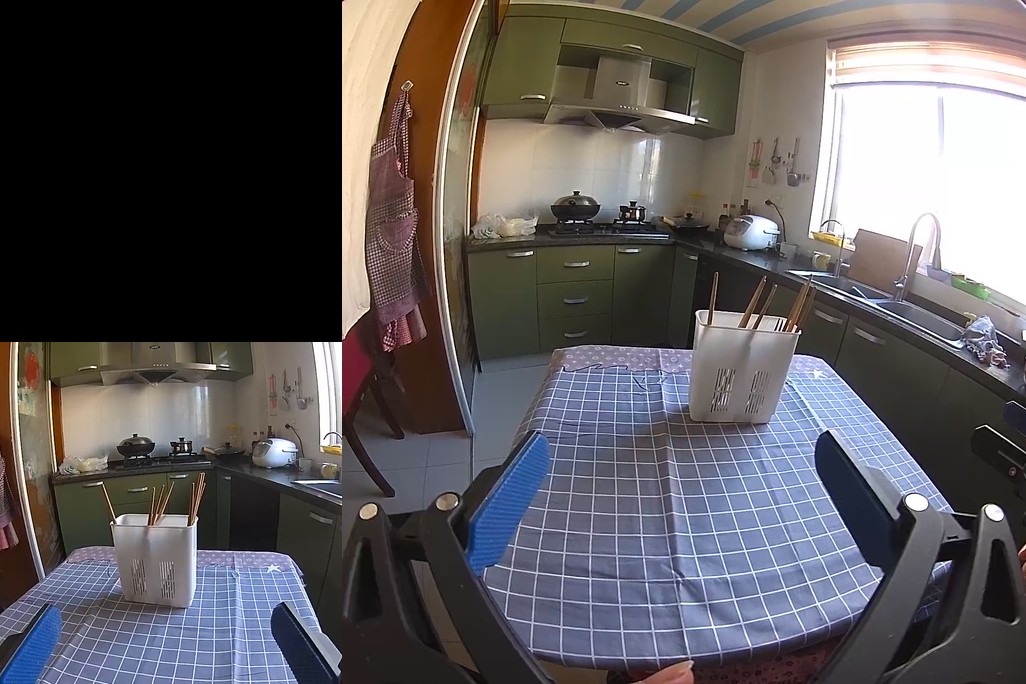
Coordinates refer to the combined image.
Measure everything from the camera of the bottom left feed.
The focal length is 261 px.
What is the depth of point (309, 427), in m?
1.499
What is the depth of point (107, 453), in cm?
210.4
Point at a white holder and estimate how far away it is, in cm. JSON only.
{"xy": [154, 563], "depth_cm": 43.7}
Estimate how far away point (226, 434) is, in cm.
240.0
